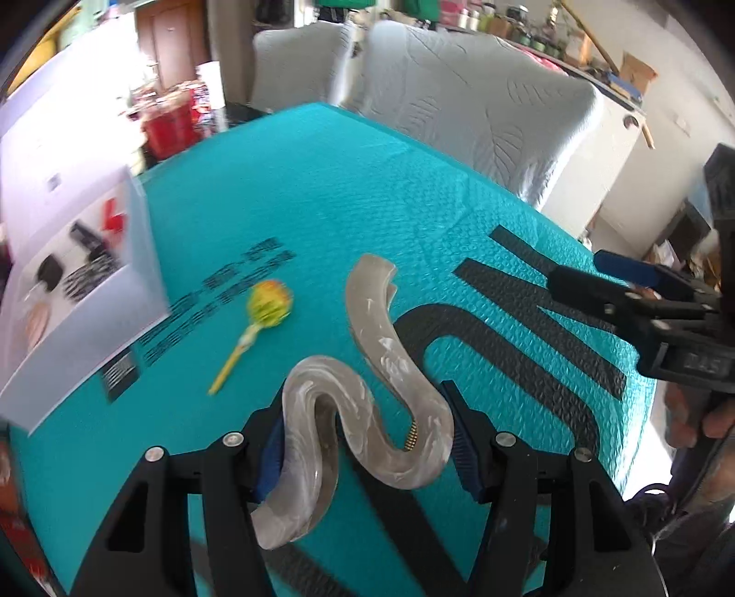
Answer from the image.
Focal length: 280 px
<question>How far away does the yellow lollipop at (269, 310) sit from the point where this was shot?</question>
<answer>15.8 cm</answer>
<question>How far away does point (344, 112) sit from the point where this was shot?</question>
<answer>33.8 cm</answer>
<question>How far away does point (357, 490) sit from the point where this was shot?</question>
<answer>12.3 cm</answer>
